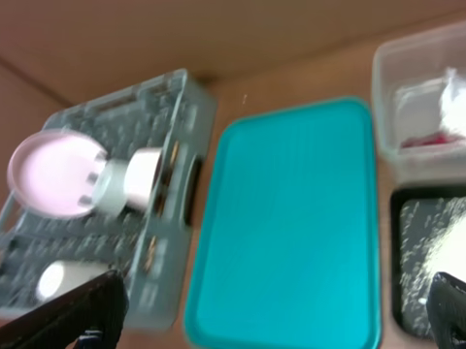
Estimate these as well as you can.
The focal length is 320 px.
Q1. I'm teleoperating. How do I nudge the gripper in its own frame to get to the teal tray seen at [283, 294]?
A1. 0.010 m to the right, 0.283 m down and 0.275 m forward

